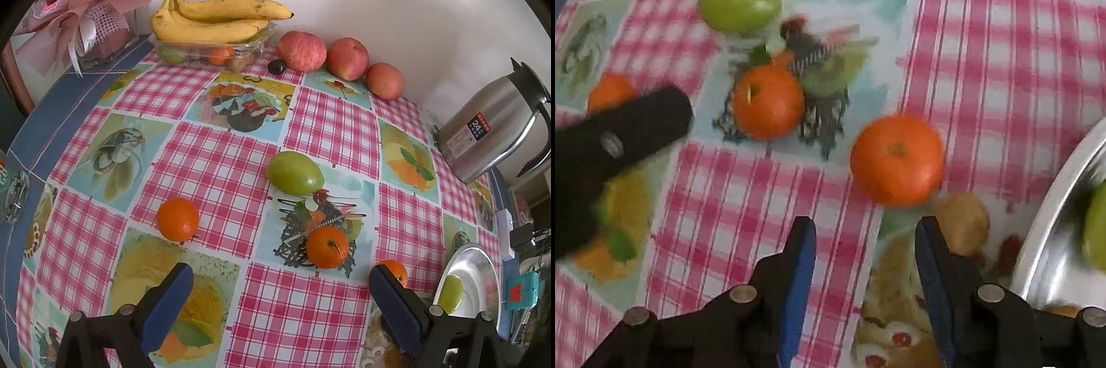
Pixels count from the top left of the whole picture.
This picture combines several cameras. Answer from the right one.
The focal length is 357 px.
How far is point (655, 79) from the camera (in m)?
0.22
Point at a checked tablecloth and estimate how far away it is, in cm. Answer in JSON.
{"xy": [1010, 60], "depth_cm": 17.0}
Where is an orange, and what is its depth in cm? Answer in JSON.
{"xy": [896, 158], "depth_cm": 13.5}
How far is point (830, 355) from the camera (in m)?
0.14
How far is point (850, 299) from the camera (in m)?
0.15
